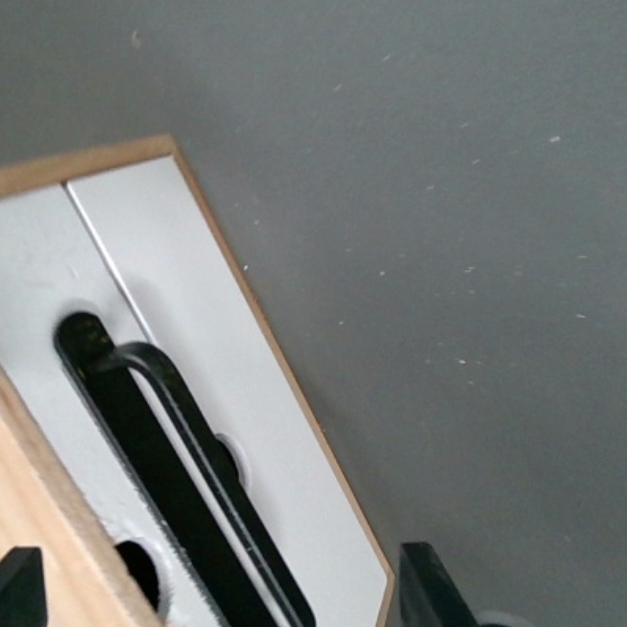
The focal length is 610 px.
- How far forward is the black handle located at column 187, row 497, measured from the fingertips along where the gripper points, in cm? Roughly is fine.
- 9 centimeters.
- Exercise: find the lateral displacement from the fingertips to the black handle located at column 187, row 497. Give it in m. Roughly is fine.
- Left: 0.02 meters.
